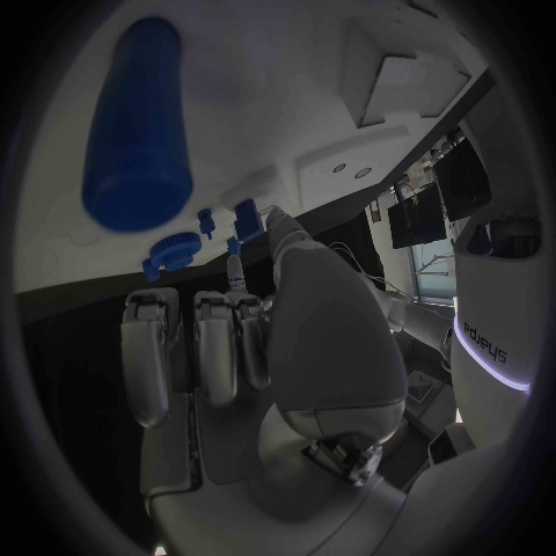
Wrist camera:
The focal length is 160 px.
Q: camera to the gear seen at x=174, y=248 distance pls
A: Approx. 13.7 centimeters
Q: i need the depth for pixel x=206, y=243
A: Approx. 20.9 centimeters
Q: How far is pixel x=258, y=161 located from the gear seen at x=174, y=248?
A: Approx. 10.7 centimeters
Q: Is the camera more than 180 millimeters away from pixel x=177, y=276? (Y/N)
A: Y
